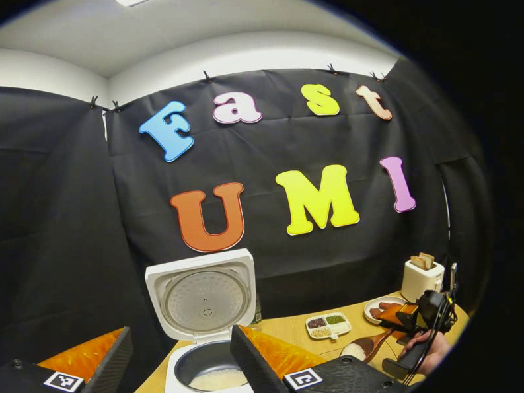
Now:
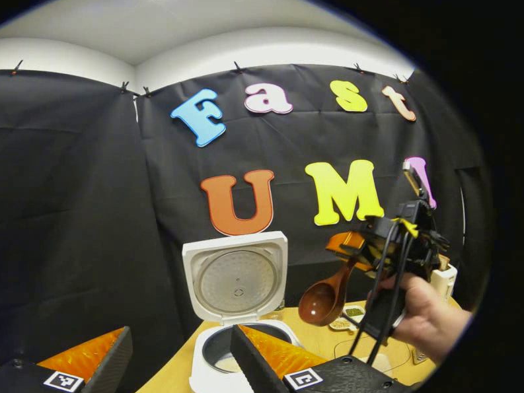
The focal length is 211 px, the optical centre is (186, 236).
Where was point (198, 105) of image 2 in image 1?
[166, 118]
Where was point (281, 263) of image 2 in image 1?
[249, 281]
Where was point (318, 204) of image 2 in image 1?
[291, 214]
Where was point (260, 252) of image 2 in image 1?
[225, 272]
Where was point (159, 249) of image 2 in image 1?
[131, 268]
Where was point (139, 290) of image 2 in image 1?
[115, 309]
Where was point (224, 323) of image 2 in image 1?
[196, 341]
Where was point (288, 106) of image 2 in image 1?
[257, 115]
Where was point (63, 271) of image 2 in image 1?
[37, 293]
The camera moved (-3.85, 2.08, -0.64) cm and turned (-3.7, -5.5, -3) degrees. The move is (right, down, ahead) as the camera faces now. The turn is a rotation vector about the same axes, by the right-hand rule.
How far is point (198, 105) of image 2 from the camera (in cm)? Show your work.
Same point in image 1: (166, 118)
Lens distortion: too large to triangulate
Depth ≈ 85.2 cm
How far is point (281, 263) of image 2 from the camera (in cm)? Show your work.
Same point in image 1: (249, 281)
Lens distortion: too large to triangulate
Depth ≈ 42.2 cm
